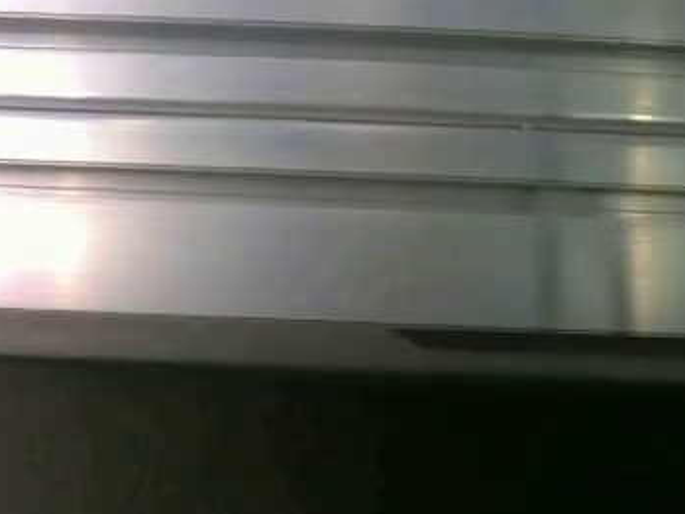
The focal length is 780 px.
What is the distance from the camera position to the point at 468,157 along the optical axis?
8.52 inches

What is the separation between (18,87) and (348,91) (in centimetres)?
9.0

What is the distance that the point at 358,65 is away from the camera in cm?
21.5

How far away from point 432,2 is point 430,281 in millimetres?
76

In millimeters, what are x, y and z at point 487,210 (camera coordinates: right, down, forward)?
(40, -13, 216)

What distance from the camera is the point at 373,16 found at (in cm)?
21.3

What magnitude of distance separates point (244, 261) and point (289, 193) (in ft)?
0.075

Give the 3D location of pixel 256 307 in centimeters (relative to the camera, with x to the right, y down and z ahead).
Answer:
(-2.4, 1.4, 21.8)

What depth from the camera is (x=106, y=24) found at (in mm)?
215

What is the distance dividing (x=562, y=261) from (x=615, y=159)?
0.105ft

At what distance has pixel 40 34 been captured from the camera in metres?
0.216

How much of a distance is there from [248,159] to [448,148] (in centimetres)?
5.5

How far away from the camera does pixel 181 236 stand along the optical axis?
8.57 inches

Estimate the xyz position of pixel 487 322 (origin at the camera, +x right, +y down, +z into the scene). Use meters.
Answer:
(0.040, 0.018, 0.215)

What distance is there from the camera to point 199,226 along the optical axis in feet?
0.715

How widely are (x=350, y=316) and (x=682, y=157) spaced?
103 mm

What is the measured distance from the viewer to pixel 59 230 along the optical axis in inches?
8.58

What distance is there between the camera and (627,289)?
21.5 centimetres
